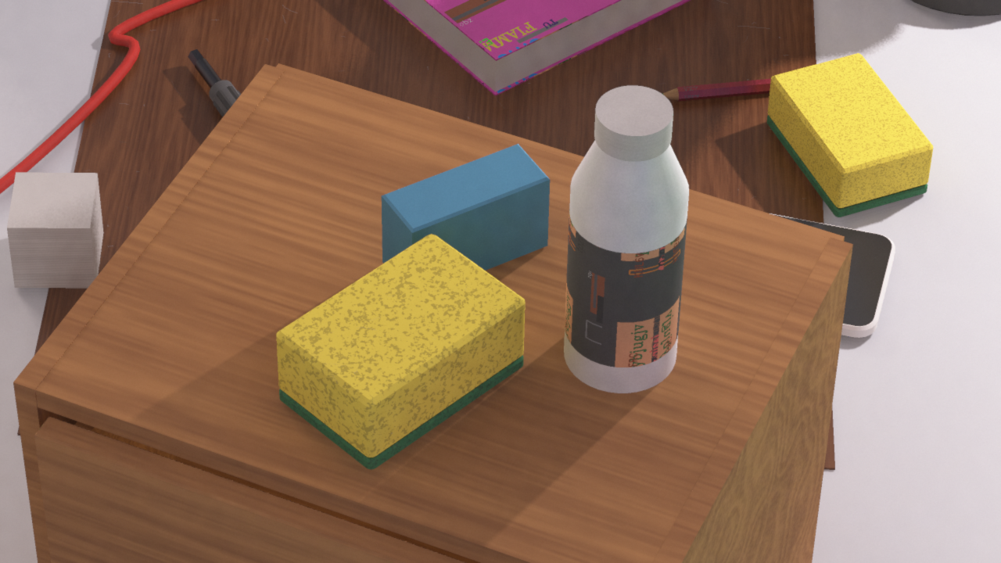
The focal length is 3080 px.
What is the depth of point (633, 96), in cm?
119.2
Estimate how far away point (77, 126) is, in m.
1.742
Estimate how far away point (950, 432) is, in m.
1.585
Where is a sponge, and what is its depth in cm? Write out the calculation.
Position in the image: (400, 350)
Edge pixels: (302, 416), (499, 281)
Size in the image = √((499 − 302)² + (416 − 281)²) = 239 px
Real size ≈ 9.7 cm
Distance = focal length × real size / size in the image = 3080 × 9.7 / 239 = 125.0 cm
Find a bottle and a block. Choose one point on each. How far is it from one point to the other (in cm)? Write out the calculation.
Bottle: pixel (626, 246), depth ≈ 120.4 cm
Block: pixel (473, 209), depth ≈ 128.3 cm
Difference across the image ≈ 6.3 cm
Depth difference = 128.3 − 120.4 = 7.9 cm
Total distance = √(difference across the image² + depth difference²) = √(6.3² + 7.9²) = 10.1 cm
